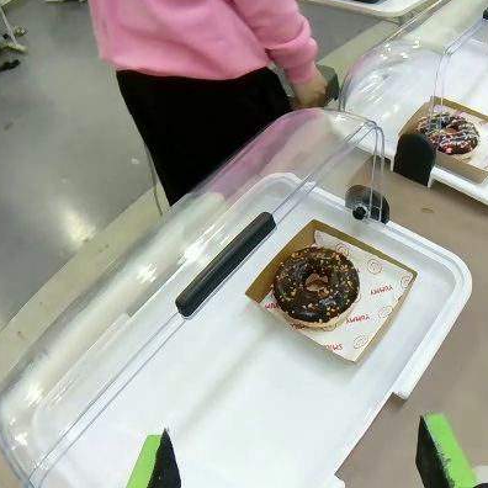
**Question:** A hand reaching in from which edge of the photo is more likely to knock the brown paper box near (447, 162), right or left?
**Answer:** right

**Question:** Which image half, left or right, should the arm drop a lid in so it is on the other side from the part of the brown paper box near (447, 162)?
**Answer:** left

